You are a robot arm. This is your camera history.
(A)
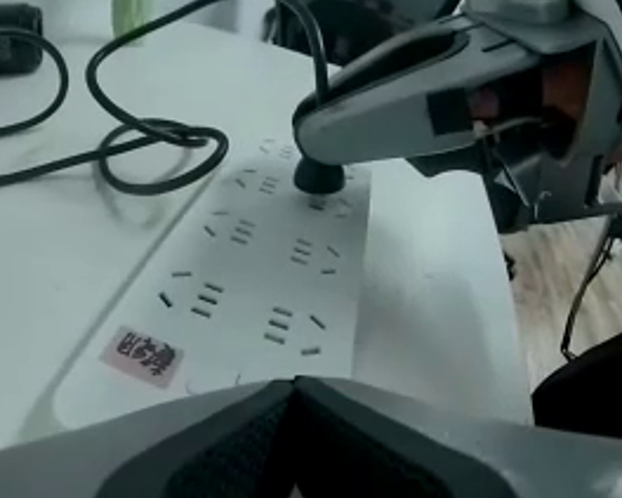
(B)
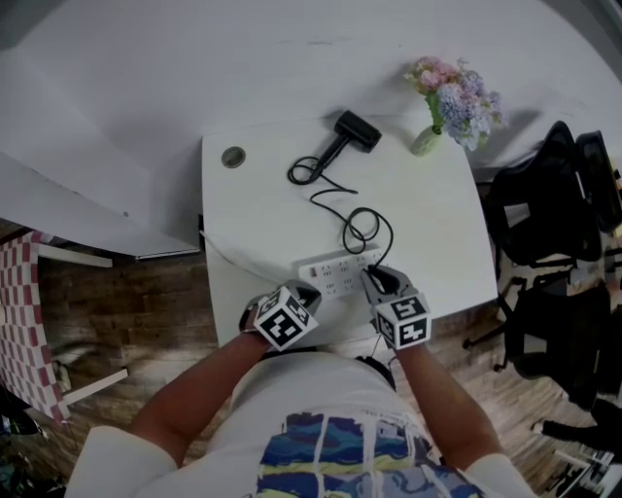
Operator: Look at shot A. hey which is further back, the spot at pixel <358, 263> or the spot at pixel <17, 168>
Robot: spot at pixel <17, 168>
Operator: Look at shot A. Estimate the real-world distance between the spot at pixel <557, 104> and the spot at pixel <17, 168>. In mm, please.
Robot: 324
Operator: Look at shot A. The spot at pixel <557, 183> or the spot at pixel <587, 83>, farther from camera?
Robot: spot at pixel <557, 183>
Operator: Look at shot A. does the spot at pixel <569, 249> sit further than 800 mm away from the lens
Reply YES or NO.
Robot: YES
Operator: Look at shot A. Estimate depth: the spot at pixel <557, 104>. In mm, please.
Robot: 133
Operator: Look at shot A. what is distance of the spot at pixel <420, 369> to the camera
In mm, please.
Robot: 181
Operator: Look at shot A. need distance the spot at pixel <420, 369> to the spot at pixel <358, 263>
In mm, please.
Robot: 65
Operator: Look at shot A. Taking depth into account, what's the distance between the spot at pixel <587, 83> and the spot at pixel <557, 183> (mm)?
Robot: 67
